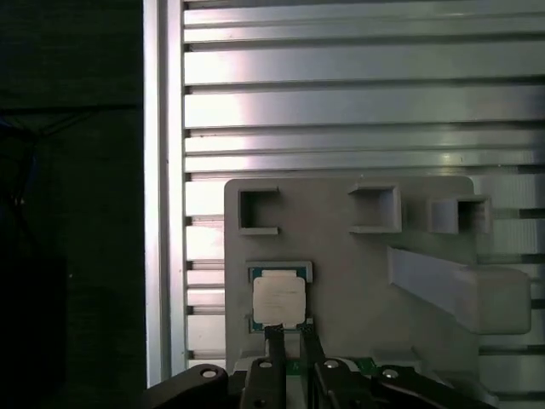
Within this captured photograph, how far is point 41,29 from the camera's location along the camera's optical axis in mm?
1191

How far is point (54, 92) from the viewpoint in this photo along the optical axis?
1179 millimetres

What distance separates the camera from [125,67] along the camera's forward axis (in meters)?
1.17

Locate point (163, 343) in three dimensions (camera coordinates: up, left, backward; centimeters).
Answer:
(-12.2, 9.6, -30.3)

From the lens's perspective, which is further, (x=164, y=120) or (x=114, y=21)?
(x=114, y=21)

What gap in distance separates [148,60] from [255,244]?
19.6 cm

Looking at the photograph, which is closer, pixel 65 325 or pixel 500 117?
pixel 500 117

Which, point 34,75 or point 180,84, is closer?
point 180,84

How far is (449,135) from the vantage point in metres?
0.30

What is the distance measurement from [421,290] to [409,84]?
0.18m

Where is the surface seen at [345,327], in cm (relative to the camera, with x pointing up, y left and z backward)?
(-10.3, -6.4, -29.1)

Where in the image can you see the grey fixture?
[358, 265]

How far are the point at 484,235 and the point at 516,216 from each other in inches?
1.32

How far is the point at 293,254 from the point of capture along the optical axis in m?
0.29

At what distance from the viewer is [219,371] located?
0.10 m

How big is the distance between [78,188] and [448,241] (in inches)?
46.88

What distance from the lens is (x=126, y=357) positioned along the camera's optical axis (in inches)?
44.07

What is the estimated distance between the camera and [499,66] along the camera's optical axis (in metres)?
0.30
